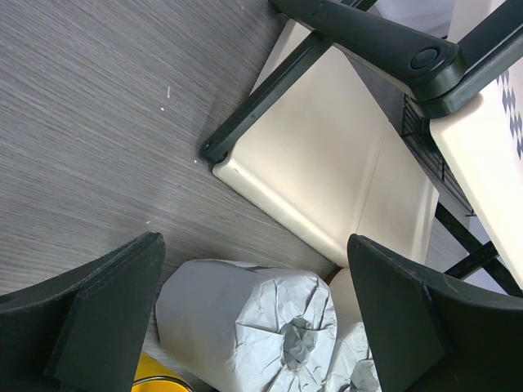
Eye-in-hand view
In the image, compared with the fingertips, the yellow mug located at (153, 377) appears lower.
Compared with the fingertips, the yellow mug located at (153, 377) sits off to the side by 61 mm left.
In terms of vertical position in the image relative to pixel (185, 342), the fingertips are further up.
